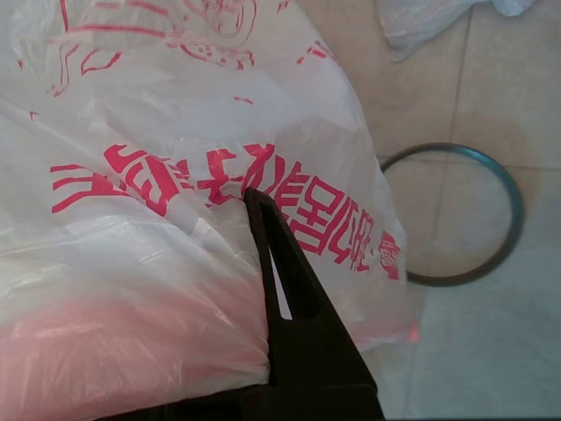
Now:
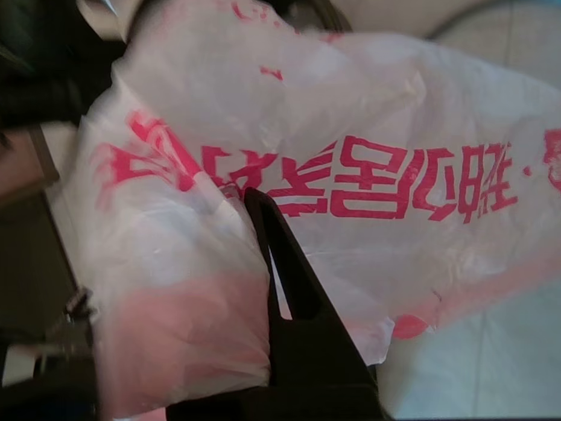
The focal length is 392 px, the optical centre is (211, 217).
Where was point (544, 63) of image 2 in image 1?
[467, 199]
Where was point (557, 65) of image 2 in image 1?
[476, 203]
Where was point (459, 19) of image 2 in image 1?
[413, 155]
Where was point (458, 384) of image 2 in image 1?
out of view
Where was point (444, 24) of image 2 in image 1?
[402, 156]
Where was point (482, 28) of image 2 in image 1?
[428, 165]
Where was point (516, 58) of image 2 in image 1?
[449, 192]
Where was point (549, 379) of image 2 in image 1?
out of view
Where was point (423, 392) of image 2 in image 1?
out of view
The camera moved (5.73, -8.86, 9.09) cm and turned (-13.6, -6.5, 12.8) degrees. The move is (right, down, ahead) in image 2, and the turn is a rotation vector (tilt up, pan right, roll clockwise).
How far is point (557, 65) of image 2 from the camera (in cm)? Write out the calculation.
Match in image 1: (476, 203)
Lens distortion: too large to triangulate
Estimated depth ≈ 48.6 cm
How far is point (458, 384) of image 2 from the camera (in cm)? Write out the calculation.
Match in image 1: out of view, so can't triangulate
Estimated depth ≈ 72.9 cm
